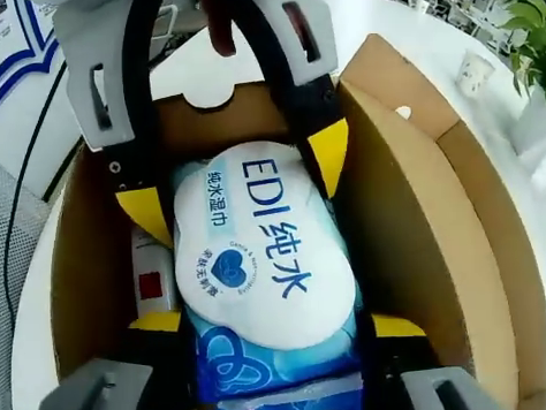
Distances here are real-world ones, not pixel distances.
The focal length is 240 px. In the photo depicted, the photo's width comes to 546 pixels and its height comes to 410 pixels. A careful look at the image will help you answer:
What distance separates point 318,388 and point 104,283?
4.77 inches

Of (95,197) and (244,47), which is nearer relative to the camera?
(95,197)

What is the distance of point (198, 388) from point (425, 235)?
115mm

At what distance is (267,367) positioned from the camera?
0.277 feet

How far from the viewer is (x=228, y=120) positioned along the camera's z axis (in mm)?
133

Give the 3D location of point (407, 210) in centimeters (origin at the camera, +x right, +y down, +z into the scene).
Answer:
(5.7, 0.2, 9.2)

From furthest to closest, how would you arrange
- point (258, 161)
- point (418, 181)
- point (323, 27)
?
point (258, 161) > point (418, 181) > point (323, 27)

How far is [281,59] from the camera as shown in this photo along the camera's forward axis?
8.2 cm

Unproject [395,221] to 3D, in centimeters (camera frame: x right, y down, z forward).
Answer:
(5.6, 0.8, 10.0)

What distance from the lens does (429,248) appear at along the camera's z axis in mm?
81

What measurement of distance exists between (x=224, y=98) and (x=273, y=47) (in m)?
0.192

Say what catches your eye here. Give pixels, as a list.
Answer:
- paper cup [475,75]

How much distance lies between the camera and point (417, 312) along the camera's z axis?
0.283ft

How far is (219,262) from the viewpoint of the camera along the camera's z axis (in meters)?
0.098

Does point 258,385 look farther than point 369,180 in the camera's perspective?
No

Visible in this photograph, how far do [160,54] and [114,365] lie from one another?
7.114ft

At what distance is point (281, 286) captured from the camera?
0.305 feet

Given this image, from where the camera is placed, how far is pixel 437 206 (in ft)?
0.315
